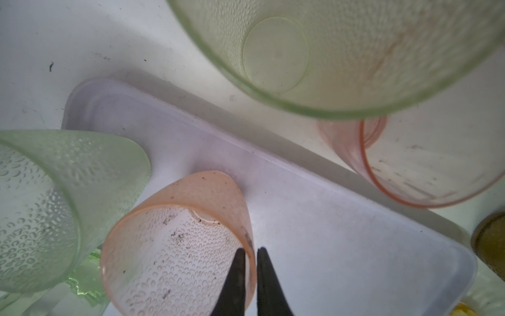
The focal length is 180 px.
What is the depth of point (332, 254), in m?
0.17
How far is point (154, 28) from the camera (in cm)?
13.2
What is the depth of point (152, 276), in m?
0.11
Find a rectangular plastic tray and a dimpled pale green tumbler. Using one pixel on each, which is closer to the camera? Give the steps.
Rectangular plastic tray: at (358, 261), depth ≈ 17.4 cm
Dimpled pale green tumbler: at (74, 177), depth ≈ 8.0 cm
Compare the depths: 8.0 < 17.4
Closer: dimpled pale green tumbler
